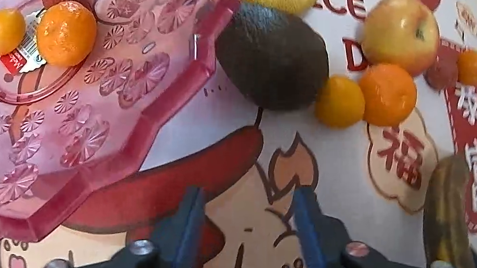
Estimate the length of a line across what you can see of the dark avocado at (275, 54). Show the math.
True size: about 5.4 cm
Endpoints: (248, 99), (299, 17)
Size in the image = sqrt((299 - 248)^2 + (99 - 17)^2) = 97 px
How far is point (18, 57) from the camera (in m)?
0.157
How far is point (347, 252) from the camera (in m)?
0.076
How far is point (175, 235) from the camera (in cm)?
8.2
